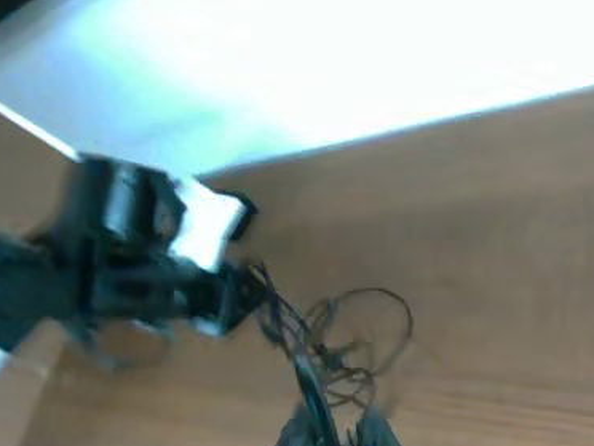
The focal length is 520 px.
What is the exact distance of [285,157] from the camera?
100.0 centimetres

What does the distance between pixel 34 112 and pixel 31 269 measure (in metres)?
0.783

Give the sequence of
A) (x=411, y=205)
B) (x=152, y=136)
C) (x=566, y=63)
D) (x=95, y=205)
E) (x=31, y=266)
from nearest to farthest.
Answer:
(x=31, y=266)
(x=95, y=205)
(x=566, y=63)
(x=411, y=205)
(x=152, y=136)

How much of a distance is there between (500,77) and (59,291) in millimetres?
558

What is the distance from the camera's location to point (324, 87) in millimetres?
756

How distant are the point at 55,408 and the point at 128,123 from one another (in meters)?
0.545

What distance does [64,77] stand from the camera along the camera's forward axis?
0.910 meters

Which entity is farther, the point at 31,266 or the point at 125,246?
the point at 125,246

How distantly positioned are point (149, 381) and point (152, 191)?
0.572m

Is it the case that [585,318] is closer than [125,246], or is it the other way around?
[125,246]

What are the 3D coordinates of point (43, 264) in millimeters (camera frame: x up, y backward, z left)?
(-28, -358, 165)

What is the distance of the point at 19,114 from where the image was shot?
104.4cm

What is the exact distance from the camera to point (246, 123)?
87.6cm

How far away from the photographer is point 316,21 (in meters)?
0.662

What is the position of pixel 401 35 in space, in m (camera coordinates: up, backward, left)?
(0.232, -0.643, -0.131)

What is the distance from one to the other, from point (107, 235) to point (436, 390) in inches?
15.35

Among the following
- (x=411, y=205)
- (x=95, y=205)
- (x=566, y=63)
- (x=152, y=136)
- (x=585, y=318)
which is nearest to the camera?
(x=95, y=205)

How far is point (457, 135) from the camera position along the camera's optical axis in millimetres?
763

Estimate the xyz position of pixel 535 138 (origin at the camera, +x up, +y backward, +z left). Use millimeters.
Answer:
(114, -672, -322)

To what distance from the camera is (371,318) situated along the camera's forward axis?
67.4cm

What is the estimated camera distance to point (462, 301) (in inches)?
23.88

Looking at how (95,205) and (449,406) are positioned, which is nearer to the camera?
(95,205)

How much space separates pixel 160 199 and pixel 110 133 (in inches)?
26.56
